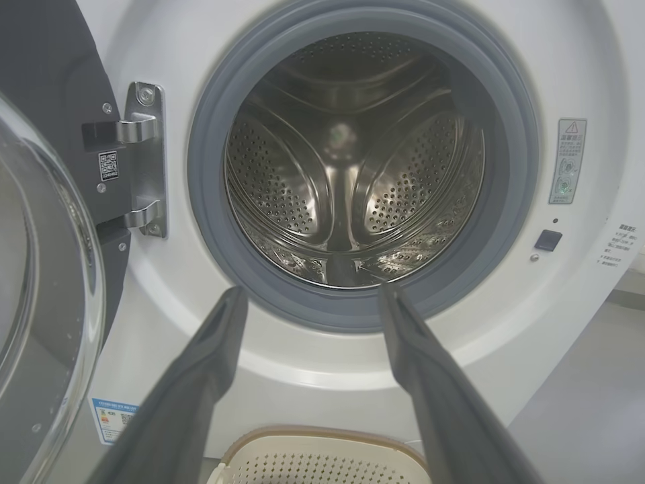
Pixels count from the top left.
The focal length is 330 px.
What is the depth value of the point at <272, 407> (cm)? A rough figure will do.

43 centimeters.

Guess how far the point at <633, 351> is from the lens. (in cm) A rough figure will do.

103 centimeters.

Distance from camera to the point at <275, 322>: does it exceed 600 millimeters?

No.

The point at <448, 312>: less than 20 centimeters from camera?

No.

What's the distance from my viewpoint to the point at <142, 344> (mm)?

375 millimeters.

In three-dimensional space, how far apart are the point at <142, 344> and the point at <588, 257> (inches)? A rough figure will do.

19 inches.

